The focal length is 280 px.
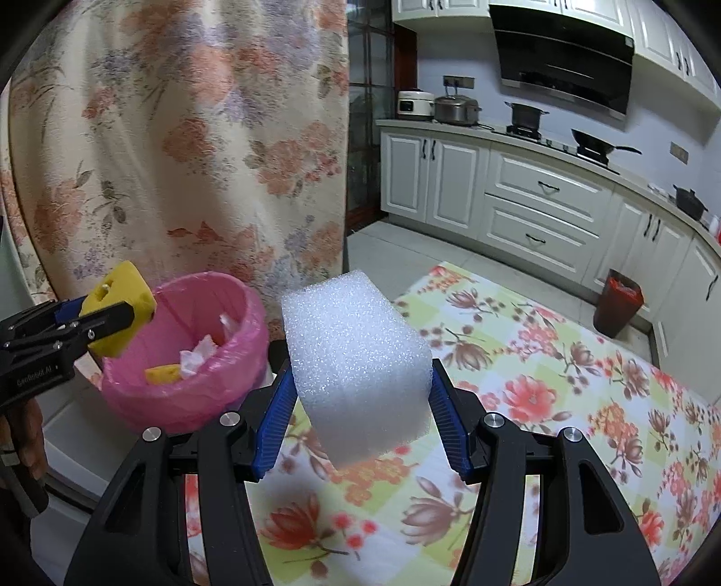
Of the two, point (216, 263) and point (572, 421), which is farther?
point (216, 263)

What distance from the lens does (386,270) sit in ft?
5.183

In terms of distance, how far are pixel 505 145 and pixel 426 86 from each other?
102.9cm

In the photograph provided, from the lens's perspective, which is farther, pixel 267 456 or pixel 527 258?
pixel 527 258

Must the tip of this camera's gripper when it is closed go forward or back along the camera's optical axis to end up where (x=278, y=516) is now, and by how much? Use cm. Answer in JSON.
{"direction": "forward", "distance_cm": 6.3}

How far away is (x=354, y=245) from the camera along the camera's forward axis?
5.989 ft

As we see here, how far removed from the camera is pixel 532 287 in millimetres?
1416

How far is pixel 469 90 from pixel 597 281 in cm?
156.6

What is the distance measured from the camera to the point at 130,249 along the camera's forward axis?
0.311m

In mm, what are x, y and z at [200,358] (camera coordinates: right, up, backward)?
(-221, -82, -328)

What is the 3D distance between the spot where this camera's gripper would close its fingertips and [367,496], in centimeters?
17.1

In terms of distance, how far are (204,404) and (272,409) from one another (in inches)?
8.57

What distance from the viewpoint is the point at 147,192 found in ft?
0.980

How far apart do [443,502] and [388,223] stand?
2.018 metres

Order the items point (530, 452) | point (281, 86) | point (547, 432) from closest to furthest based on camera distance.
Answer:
1. point (530, 452)
2. point (547, 432)
3. point (281, 86)

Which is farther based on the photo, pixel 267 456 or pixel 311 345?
pixel 311 345

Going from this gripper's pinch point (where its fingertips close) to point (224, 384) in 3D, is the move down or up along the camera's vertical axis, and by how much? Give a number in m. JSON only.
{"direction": "down", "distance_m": 0.052}

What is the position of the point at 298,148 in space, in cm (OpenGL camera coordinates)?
(-12.0, 28.1, -46.3)

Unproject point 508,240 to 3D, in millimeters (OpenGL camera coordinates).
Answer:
(872, 341, -1466)

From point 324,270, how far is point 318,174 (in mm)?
230

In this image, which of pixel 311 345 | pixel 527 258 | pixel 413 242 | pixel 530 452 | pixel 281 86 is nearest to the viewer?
pixel 530 452

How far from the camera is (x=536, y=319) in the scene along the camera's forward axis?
38.2 cm

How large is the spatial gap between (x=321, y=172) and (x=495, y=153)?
120.5 centimetres

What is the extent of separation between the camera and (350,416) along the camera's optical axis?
0.099m

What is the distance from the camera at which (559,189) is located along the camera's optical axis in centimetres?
110.8

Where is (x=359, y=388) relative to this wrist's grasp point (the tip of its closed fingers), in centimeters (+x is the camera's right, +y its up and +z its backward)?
(-0.2, 0.4, 3.3)

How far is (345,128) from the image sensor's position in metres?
0.523
